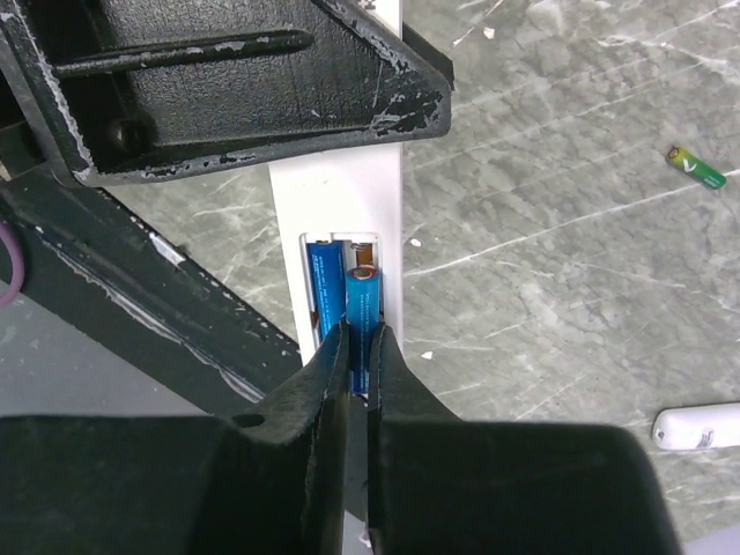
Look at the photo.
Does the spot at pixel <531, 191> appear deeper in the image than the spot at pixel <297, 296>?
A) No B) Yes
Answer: B)
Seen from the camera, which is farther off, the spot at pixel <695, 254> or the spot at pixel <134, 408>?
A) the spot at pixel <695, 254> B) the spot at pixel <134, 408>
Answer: B)
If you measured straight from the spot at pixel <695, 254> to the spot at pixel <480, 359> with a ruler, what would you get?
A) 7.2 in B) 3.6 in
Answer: A)
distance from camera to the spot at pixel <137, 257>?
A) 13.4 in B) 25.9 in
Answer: A)
